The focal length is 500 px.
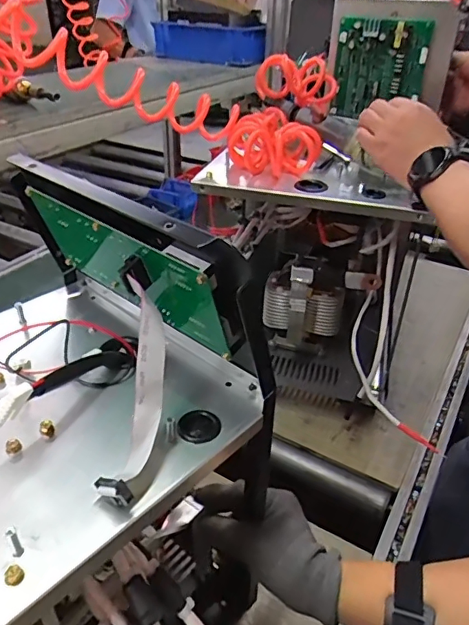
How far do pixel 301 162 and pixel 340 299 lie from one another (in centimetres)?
22.0

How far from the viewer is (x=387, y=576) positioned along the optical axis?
0.40 metres

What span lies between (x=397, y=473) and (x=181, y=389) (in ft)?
1.43

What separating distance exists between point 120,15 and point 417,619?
2366mm

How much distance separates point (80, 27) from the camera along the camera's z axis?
68.76 inches

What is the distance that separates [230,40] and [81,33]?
2.744 feet

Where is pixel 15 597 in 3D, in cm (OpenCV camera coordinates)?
(-10.9, 14.2, 25.0)

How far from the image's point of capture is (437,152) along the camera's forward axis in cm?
52.7

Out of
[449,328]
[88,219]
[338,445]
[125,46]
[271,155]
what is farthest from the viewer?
[125,46]

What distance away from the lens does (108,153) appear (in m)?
1.86

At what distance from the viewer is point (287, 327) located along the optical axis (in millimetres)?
817

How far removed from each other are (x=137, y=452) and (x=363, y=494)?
493 mm

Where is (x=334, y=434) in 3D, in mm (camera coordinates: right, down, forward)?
(152, 184, 756)

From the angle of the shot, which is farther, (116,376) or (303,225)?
(303,225)

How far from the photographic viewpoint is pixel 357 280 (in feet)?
2.26

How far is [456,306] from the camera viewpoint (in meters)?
1.03

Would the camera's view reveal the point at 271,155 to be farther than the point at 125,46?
No

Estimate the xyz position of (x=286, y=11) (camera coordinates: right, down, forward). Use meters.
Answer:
(0.111, -0.641, 1.064)

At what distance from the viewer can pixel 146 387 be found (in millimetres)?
312

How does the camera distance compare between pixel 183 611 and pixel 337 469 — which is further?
pixel 337 469

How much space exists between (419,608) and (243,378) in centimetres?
21.7

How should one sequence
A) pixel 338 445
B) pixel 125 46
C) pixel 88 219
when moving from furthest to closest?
pixel 125 46 → pixel 338 445 → pixel 88 219

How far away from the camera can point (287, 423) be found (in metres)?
0.77
